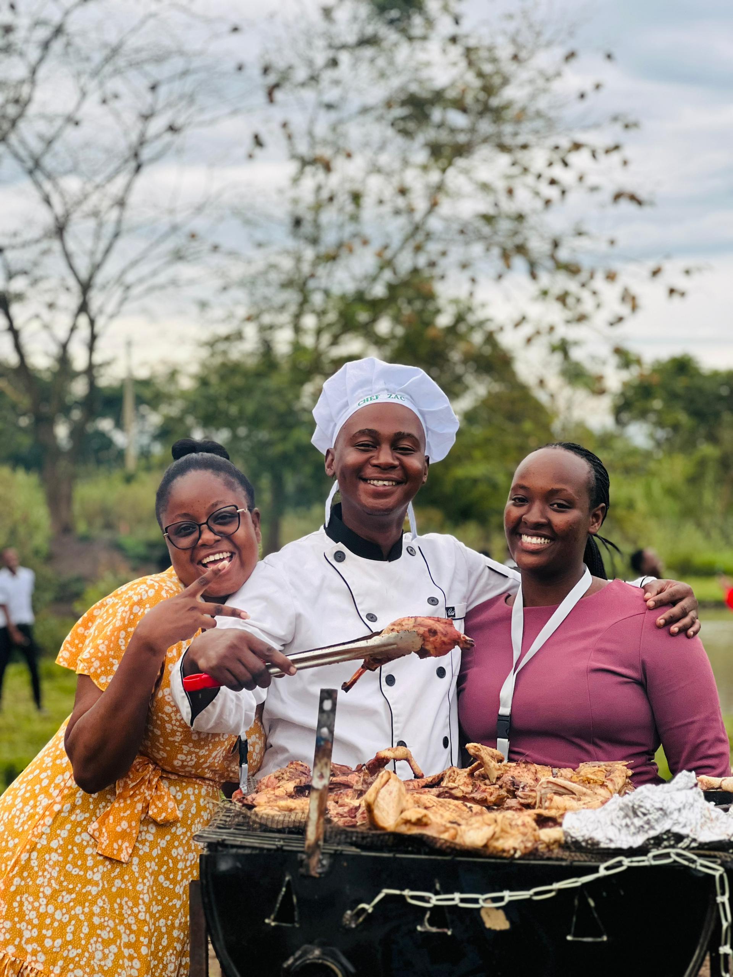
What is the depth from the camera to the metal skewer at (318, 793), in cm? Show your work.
Opposite edges: (328, 688), (311, 876)
True size parallel to the image plane ≈ 39.9 cm
Size in pixels = √((328 - 311)² + (876 - 688)²) = 189 px
Focal length ≈ 1010 px
Distance = focal length · true size / size in pixels = 1010 · 39.9 / 189 = 213.2 cm
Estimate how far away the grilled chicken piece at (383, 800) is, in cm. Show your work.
Opposite edges: (398, 777), (373, 823)
True size parallel to the image plane ≈ 11.4 cm
Size in pixels = √((398 - 373)² + (823 - 777)²) = 52 px
Distance = focal length · true size / size in pixels = 1010 · 11.4 / 52 = 221.4 cm
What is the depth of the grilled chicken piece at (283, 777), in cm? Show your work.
Opposite edges: (257, 792), (306, 764)
True size parallel to the image plane ≈ 14.4 cm
Size in pixels = √((306 - 257)² + (792 - 764)²) = 56 px
Distance = focal length · true size / size in pixels = 1010 · 14.4 / 56 = 259.7 cm
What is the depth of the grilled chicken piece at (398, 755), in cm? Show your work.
Opposite edges: (365, 766), (421, 769)
True size parallel to the image plane ≈ 14.4 cm
Size in pixels = √((421 - 365)² + (769 - 766)²) = 56 px
Distance = focal length · true size / size in pixels = 1010 · 14.4 / 56 = 259.7 cm
